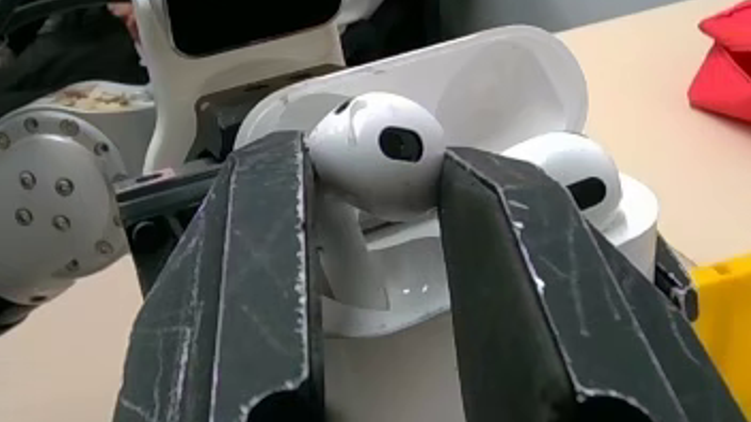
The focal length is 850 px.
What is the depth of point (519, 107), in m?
0.15
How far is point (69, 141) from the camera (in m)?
0.25
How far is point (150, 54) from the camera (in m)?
0.20
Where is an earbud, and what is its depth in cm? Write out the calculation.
Position in the image: (568, 158)
Opposite edges: (537, 138), (619, 202)
Apparent size = √((619 - 537)² + (202 - 138)²) = 104 px
Real size ≈ 1.7 cm
Depth = focal length · real size / apparent size = 850 · 1.7 / 104 = 13.9 cm
